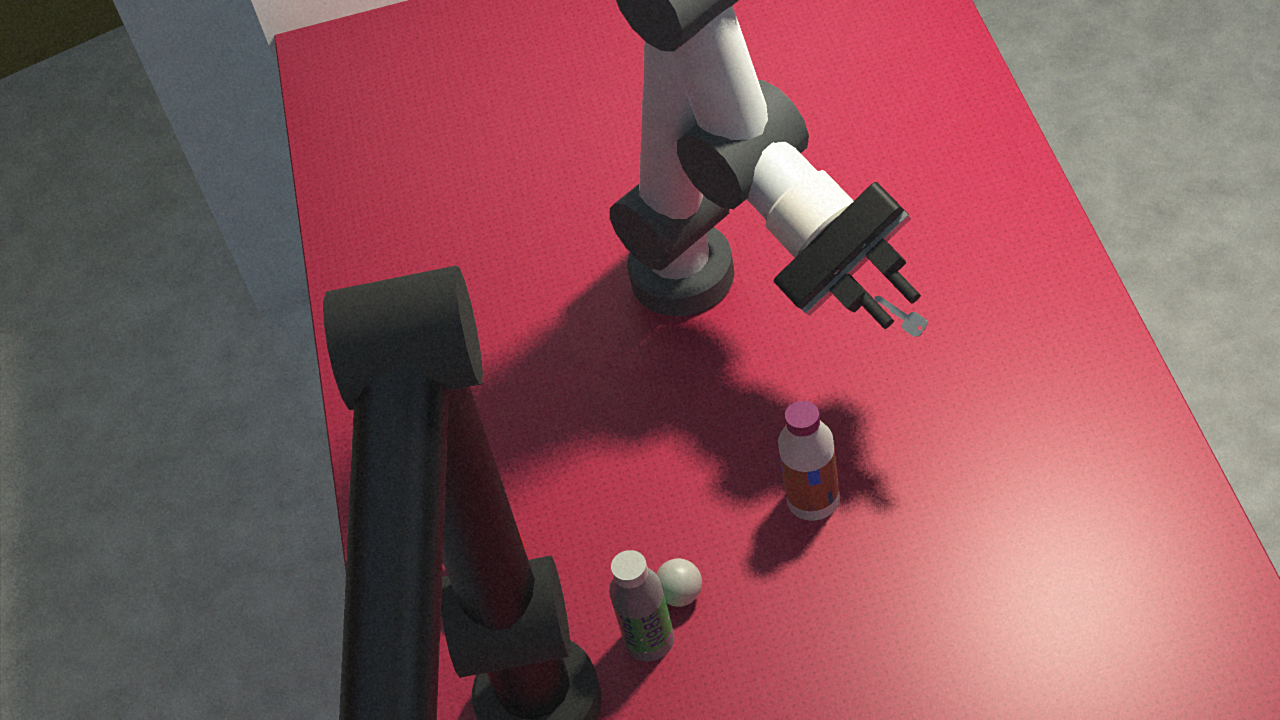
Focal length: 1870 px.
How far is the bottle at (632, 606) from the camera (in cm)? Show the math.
Physical span ~ 4.4 cm
Edges: (615, 612), (664, 598)
Apparent span = sqrt((664 - 615)**2 + (612 - 598)**2) = 51 px
Distance = focal length * physical span / apparent span = 1870 * 4.4 / 51 = 161.3 cm
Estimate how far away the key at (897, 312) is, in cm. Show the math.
Physical span ~ 5.2 cm
Edges: (874, 297), (923, 330)
Apparent span = sqrt((923 - 874)**2 + (330 - 297)**2) = 59 px
Distance = focal length * physical span / apparent span = 1870 * 5.2 / 59 = 164.8 cm
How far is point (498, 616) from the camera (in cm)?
147.8
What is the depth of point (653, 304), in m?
1.905
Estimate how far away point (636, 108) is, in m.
2.118
